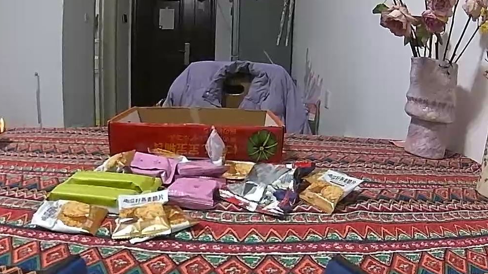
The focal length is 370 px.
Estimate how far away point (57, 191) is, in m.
0.457
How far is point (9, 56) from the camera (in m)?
2.800
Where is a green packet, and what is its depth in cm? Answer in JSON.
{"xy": [115, 180], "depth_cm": 50.2}
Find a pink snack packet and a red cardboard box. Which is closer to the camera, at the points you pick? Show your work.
Pink snack packet: at (194, 193), depth ≈ 47.1 cm
Red cardboard box: at (251, 136), depth ≈ 65.8 cm
Comparison: 47.1 < 65.8
Closer to the camera: pink snack packet
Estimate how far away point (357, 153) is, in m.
0.780
